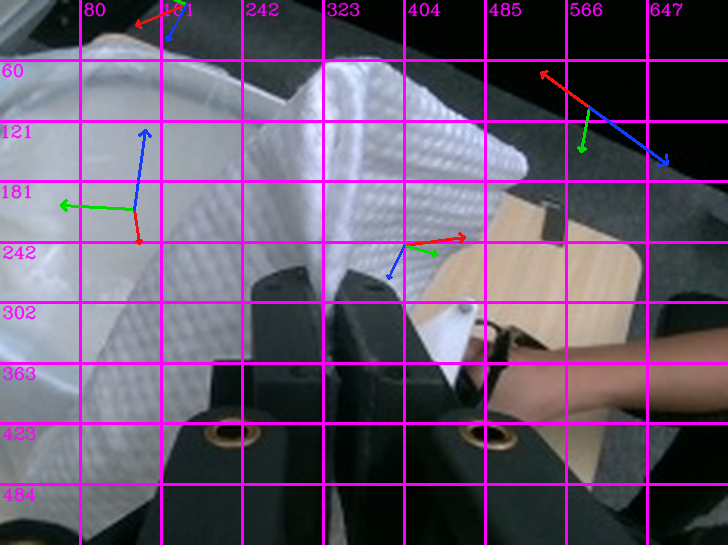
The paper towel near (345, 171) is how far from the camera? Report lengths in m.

0.121 m.

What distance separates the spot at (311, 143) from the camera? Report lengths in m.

0.120 m.

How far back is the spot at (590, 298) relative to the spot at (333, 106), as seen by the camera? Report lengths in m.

0.506 m.

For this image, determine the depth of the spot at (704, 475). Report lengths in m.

0.682 m.

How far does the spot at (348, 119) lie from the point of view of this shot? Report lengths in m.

0.123 m.

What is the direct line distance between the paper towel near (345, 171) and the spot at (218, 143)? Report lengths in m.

0.256 m.

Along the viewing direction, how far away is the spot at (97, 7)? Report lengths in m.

1.695 m.

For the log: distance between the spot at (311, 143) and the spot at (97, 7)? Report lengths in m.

1.850 m.

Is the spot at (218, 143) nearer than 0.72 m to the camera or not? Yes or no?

Yes.

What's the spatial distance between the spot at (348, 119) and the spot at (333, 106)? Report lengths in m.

0.004 m.

